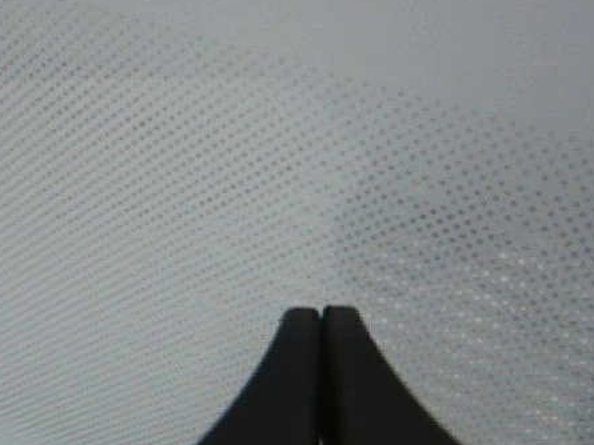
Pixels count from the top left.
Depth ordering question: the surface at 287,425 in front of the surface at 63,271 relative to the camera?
Yes.
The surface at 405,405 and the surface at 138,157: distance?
20.7 centimeters.
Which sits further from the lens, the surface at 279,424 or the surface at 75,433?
The surface at 75,433.
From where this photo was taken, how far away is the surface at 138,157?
27.1 centimeters.
